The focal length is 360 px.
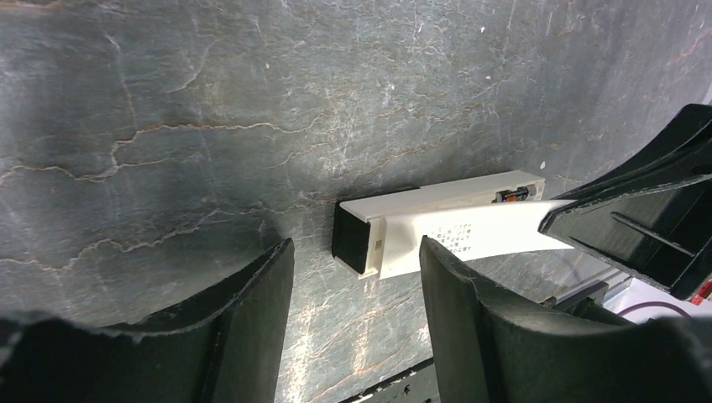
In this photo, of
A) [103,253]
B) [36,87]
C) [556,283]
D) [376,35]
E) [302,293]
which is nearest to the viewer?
[36,87]

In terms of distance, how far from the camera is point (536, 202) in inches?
7.36

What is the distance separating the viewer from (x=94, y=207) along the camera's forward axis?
4.09 inches

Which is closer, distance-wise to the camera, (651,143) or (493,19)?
(493,19)

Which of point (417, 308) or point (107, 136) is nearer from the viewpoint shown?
point (107, 136)

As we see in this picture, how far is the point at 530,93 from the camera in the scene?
229 millimetres

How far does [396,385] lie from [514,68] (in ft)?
0.723

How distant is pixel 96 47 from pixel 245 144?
48 mm

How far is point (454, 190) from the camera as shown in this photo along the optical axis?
0.190 metres

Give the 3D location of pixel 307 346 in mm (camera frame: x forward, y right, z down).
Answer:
(181, -27, 73)

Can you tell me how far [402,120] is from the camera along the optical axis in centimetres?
16.8

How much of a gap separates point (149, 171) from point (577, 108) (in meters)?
0.295

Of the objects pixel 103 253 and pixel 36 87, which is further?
pixel 103 253

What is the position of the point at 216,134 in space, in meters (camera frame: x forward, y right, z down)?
(0.118, -0.048, -0.022)

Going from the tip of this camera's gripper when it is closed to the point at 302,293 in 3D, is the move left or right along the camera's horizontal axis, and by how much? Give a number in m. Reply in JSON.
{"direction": "left", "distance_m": 0.025}

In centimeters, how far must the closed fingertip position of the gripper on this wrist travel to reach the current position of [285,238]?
2.9

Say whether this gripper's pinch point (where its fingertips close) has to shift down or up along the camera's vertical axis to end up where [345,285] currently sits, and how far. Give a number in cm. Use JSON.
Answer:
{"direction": "down", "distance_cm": 2.3}

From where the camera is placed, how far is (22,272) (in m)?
0.099

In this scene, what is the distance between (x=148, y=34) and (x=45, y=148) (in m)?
0.040

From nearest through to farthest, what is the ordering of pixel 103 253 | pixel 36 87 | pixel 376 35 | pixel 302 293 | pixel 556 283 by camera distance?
pixel 36 87 < pixel 103 253 < pixel 376 35 < pixel 302 293 < pixel 556 283

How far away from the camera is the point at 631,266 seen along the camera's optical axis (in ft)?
0.645

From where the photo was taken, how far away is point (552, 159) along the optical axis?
0.929 feet

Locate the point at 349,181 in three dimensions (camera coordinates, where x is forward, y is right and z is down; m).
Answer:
(0.161, -0.005, -0.009)

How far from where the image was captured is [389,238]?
0.503 ft

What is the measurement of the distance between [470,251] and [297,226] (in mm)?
87

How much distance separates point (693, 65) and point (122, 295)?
62.0cm

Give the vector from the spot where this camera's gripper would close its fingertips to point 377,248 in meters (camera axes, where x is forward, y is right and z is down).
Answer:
(0.004, 0.009, 0.000)
